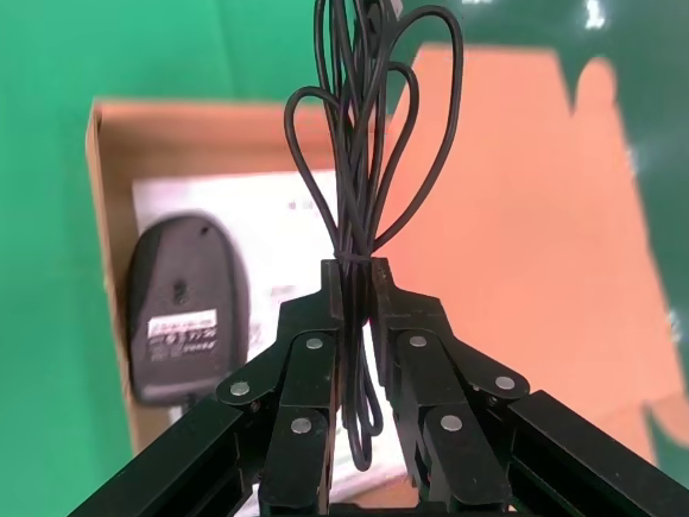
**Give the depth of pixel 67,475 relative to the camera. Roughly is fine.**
25 centimetres

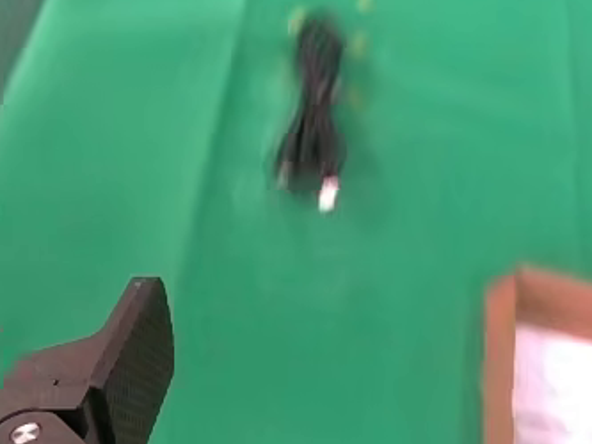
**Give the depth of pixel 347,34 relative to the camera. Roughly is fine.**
71 centimetres

